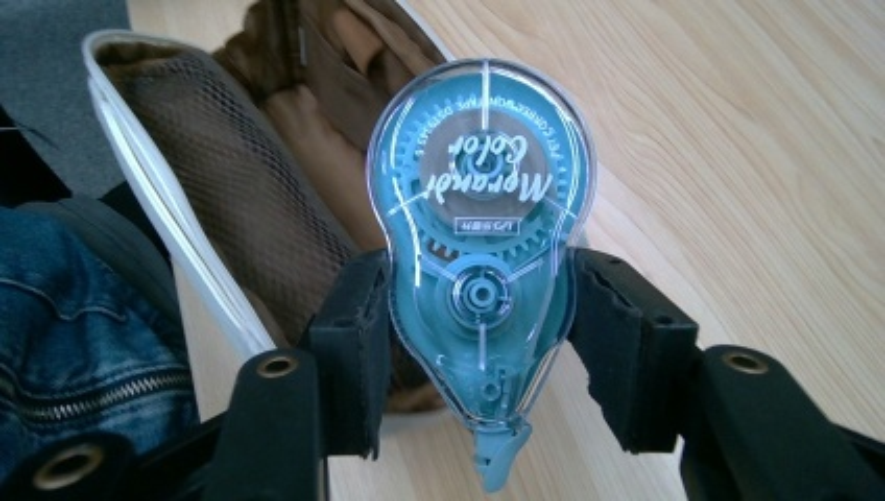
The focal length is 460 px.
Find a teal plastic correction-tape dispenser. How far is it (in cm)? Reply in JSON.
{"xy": [481, 174], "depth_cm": 9.2}
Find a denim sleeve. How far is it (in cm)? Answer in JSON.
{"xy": [92, 351], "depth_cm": 22.3}
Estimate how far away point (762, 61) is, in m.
0.306
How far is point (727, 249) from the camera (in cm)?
24.9
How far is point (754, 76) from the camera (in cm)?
30.1
